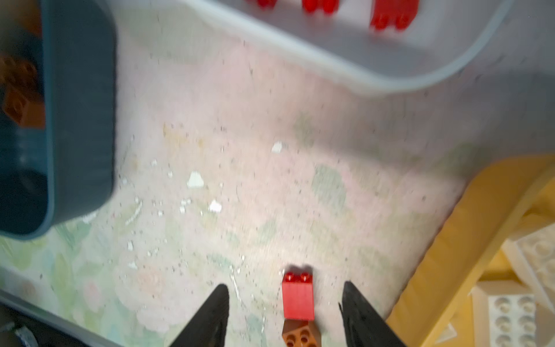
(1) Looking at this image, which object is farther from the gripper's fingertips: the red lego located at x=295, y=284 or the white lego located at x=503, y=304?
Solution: The white lego.
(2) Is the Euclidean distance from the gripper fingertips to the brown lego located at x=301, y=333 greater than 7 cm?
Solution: Yes.
